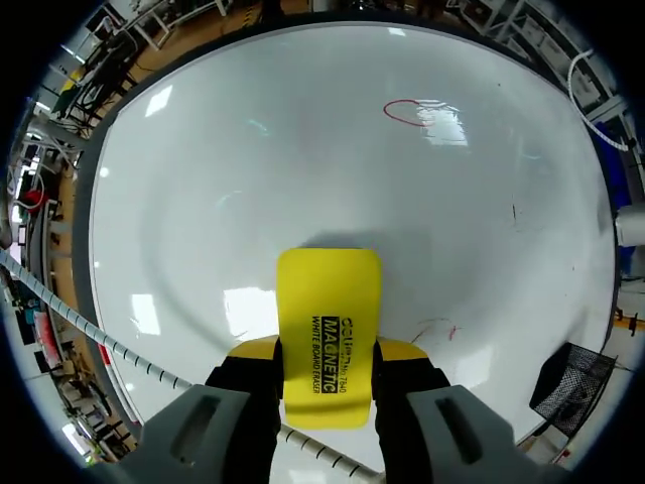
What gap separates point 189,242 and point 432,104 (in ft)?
0.70

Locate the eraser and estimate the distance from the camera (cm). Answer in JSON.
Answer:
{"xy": [328, 304], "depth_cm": 8.8}

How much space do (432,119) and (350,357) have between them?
0.545ft

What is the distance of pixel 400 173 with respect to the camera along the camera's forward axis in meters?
0.12

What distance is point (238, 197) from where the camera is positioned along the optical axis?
12.8 cm

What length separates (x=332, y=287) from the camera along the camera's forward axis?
88 millimetres

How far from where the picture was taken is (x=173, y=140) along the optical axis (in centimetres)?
13.4

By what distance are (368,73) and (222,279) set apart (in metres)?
0.19

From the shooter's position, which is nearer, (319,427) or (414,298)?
(319,427)

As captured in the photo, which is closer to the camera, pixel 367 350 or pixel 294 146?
pixel 367 350

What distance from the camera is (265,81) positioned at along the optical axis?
0.13 m

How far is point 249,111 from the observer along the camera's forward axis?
13.2 cm

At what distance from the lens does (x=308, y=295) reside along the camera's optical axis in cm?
8.8

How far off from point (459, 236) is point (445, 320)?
56mm

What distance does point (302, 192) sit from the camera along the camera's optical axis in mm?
127

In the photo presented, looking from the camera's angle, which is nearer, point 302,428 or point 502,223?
point 302,428

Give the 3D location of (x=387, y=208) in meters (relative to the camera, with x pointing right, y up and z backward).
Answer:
(0.036, 0.023, -0.124)

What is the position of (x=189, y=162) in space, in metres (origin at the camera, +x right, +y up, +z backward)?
(-0.108, 0.066, -0.132)

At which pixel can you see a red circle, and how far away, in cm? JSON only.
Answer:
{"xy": [408, 112], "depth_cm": 12.6}
